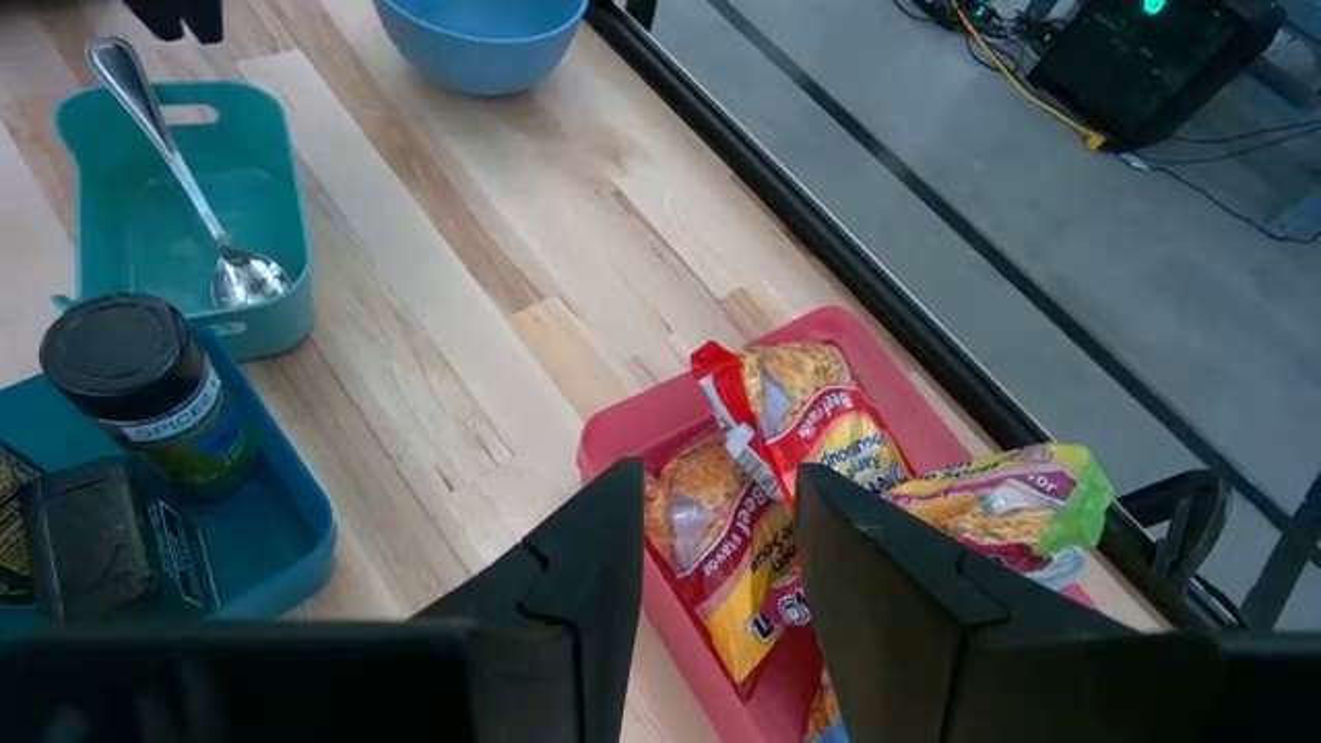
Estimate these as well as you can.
from the camera's view, the black-lidded jar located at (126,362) is, relative to the red-and-yellow food packet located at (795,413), on the left.
As the camera sees it, getting the black-lidded jar located at (126,362) to the red tray located at (645,426) takes a move of 18.2 centimeters right, 3.0 centimeters down and 9.8 centimeters forward.
